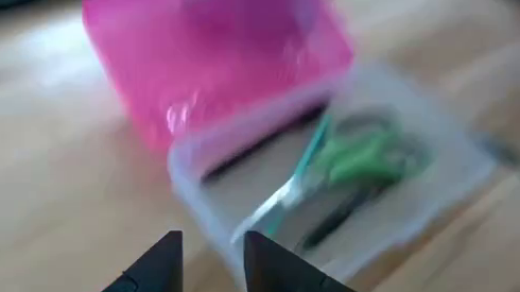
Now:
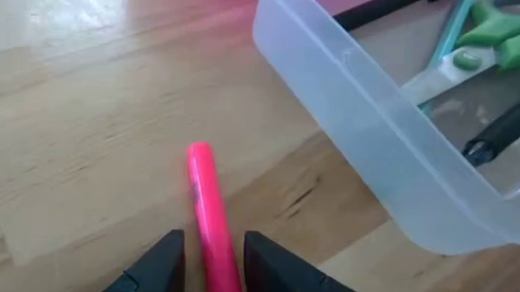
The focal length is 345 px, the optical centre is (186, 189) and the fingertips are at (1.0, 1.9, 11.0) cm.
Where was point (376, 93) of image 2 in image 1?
[228, 227]
